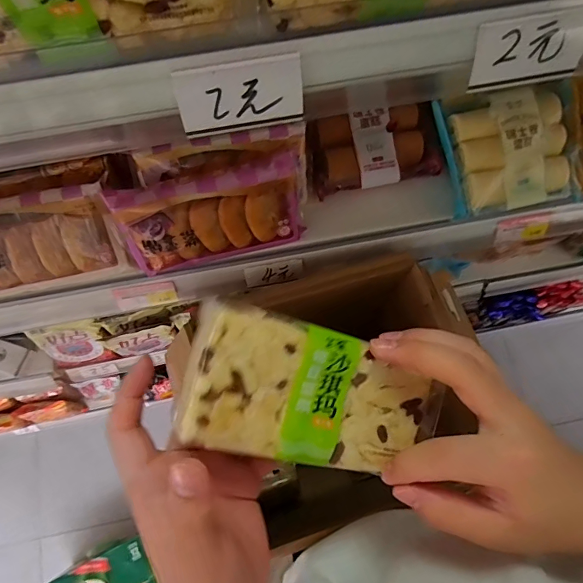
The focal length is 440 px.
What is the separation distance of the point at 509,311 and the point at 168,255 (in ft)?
3.41

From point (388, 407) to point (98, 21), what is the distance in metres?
0.26

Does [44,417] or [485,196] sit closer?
[485,196]

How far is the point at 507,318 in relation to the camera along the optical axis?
119.1cm

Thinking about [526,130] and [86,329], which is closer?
[526,130]

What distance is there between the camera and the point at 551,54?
0.848 ft

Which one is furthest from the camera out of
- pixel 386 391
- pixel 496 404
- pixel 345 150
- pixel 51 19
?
pixel 345 150

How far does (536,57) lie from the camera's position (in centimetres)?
25.9

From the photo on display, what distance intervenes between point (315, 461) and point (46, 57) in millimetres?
254

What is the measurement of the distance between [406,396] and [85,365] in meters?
0.73

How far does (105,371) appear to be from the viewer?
861 mm

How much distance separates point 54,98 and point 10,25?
3.4 centimetres

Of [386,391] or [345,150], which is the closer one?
[386,391]

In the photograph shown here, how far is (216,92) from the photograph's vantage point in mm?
240

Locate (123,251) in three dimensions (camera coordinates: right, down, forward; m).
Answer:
(-0.180, -0.043, 0.469)

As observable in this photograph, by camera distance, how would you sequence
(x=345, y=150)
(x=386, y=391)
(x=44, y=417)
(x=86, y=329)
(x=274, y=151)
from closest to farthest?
1. (x=386, y=391)
2. (x=274, y=151)
3. (x=345, y=150)
4. (x=86, y=329)
5. (x=44, y=417)

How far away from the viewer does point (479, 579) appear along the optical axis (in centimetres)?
26.5

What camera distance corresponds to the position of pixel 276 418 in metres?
0.25

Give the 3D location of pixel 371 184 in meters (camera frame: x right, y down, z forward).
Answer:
(0.093, -0.126, 0.513)

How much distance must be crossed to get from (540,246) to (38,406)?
51.12 inches

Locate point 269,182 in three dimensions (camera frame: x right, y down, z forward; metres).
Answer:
(-0.022, -0.110, 0.442)

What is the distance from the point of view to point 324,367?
0.828 ft

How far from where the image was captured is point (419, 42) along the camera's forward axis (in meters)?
0.25
